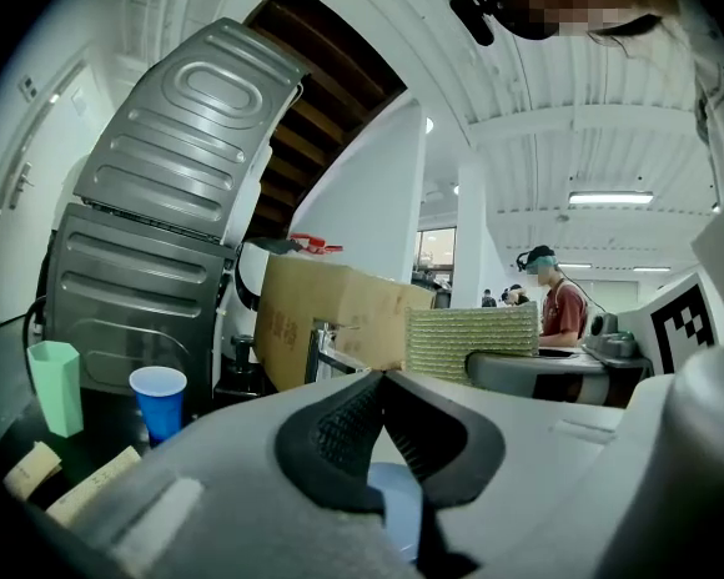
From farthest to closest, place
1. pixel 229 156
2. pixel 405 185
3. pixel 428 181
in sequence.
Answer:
pixel 428 181
pixel 405 185
pixel 229 156

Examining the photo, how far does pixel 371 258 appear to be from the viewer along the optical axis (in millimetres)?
1168

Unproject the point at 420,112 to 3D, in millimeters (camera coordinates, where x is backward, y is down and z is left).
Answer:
(-1073, -1372, -423)

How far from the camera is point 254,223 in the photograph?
2003 millimetres

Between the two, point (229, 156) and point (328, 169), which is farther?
point (328, 169)

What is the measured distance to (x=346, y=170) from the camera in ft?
5.152

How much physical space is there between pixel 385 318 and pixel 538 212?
11.144 feet

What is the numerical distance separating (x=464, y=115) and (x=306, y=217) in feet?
6.279

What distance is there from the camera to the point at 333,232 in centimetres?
151.1

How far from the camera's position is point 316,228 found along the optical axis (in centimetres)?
172.4

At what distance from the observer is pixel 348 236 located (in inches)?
53.68

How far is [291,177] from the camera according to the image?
1.592 metres

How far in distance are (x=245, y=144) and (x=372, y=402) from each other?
0.709 metres

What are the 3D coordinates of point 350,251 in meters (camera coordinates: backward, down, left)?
(-1.325, -0.271, 0.086)

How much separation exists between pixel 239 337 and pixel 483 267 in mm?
1788

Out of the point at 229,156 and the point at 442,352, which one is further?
the point at 229,156

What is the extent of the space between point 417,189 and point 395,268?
540 millimetres

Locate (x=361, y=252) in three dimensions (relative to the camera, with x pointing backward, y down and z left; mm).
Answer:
(-1242, -247, 6)

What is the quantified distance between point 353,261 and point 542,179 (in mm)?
2612

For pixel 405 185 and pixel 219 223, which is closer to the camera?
pixel 219 223

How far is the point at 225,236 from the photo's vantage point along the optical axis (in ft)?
1.573

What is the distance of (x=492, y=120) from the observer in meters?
1.121

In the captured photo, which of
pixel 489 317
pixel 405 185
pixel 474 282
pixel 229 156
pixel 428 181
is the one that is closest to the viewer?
pixel 489 317
